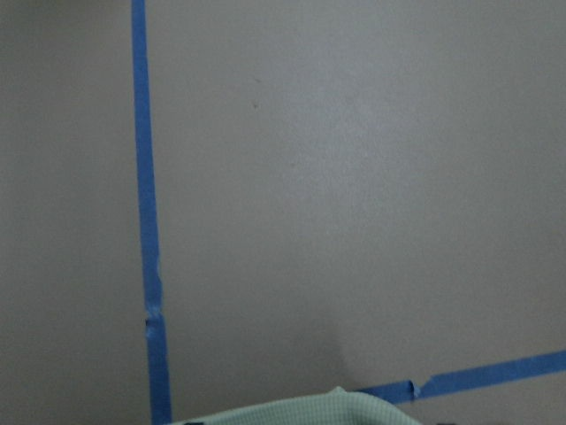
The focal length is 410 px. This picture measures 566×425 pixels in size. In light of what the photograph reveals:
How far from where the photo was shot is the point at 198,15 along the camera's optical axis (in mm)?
299

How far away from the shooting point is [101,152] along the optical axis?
254 mm

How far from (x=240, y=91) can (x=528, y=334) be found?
0.226 metres

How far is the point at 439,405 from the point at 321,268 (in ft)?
0.298

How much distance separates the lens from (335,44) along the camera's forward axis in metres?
0.294

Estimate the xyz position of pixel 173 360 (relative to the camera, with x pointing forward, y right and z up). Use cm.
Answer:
(21.0, -5.7, -7.7)

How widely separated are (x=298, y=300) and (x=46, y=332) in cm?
13.3

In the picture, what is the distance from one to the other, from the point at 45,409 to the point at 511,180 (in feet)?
0.956

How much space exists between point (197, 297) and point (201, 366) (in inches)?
1.38

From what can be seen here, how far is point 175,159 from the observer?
254 mm

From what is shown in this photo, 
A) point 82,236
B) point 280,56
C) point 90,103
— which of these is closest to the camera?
point 82,236

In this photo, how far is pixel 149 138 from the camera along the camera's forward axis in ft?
0.850

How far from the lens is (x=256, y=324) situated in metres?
0.219

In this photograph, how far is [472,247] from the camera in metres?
0.241

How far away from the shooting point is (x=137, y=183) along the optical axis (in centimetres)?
24.6

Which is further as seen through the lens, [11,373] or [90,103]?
[90,103]

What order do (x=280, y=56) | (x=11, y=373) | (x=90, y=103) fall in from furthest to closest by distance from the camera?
(x=280, y=56), (x=90, y=103), (x=11, y=373)

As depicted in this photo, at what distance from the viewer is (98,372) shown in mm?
206

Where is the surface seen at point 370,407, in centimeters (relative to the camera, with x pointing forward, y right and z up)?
(20.0, 4.2, -9.6)

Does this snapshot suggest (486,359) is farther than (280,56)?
No

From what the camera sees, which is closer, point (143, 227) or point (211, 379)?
point (211, 379)

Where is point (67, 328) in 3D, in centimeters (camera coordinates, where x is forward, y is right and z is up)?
(21.3, -11.3, -6.1)

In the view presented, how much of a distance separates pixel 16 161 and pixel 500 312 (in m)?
0.297
